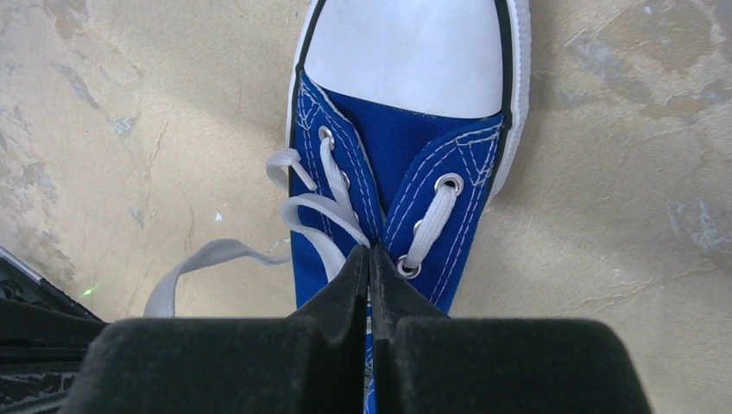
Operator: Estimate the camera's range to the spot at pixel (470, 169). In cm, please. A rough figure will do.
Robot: Approximately 12cm
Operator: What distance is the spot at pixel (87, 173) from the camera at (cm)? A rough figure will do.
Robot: Approximately 28cm
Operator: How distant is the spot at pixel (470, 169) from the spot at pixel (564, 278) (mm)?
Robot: Approximately 83mm
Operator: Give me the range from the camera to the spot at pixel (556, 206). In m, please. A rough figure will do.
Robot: Approximately 0.15m
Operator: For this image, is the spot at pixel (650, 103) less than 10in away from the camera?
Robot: Yes
